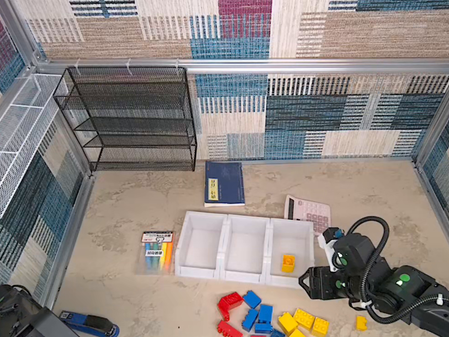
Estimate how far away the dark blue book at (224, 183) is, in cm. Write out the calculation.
True span ≈ 12.7 cm
Endpoints: (205, 183), (243, 183)
Span in the image = 243 - 205 = 38 px
Focal length ≈ 350 px
Depth = focal length × true span / span in the image = 350 × 12.7 / 38 = 117.0 cm
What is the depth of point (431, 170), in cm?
121.3
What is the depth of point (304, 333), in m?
0.846
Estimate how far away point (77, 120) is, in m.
1.109
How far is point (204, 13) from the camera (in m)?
0.863
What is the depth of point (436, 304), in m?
0.520
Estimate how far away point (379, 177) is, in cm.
118.6
